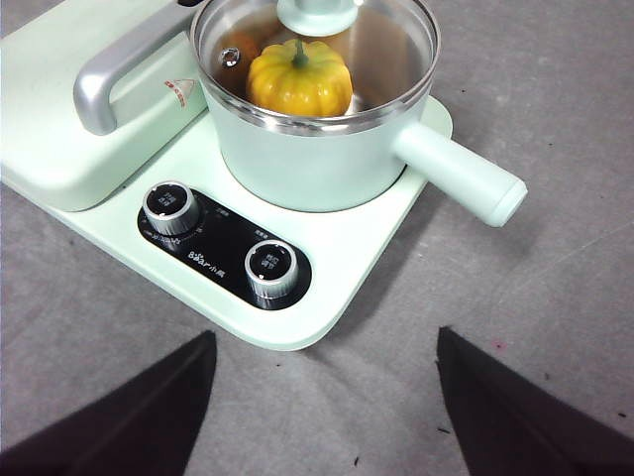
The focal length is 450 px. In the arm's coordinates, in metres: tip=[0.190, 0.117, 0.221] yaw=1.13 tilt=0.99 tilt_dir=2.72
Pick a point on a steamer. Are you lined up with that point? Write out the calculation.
Steamer: at (308, 158)
Spot straight below the gripper: (334, 464)
Gap right in the image ≈ -0.013 m
Gap up in the image ≈ 0.150 m
Image right, in the arm's axes = (cos(yaw), sin(yaw)) = (cos(1.13), sin(1.13)) = (0.427, 0.904)
Image up, in the arm's axes = (-sin(yaw), cos(yaw)) = (-0.904, 0.427)
Move = gap right × image right + gap up × image up = -0.013 × (0.427, 0.904) + 0.150 × (-0.904, 0.427) = (-0.141, 0.052) m
Target = tip + move = (0.190, 0.117) + (-0.141, 0.052) = (0.049, 0.169) m
Distance to move = √((-0.141)² + 0.052²) = 0.150 m
Lined up (within 0.02 m)? 0.150 ≥ 0.02, so no
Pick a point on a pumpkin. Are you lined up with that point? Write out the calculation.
Pumpkin: at (299, 79)
Spot straight below the gripper: (334, 464)
Gap right in the image ≈ -0.022 m
Gap up in the image ≈ 0.232 m
Image right, in the arm's axes = (cos(yaw), sin(yaw)) = (cos(1.13), sin(1.13)) = (0.427, 0.904)
Image up, in the arm's axes = (-sin(yaw), cos(yaw)) = (-0.904, 0.427)
Move = gap right × image right + gap up × image up = -0.022 × (0.427, 0.904) + 0.232 × (-0.904, 0.427) = (-0.219, 0.079) m
Target = tip + move = (0.190, 0.117) + (-0.219, 0.079) = (-0.029, 0.196) m
Distance to move = √((-0.219)² + 0.079²) = 0.233 m
Lined up (within 0.02 m)? 0.233 ≥ 0.02, so no
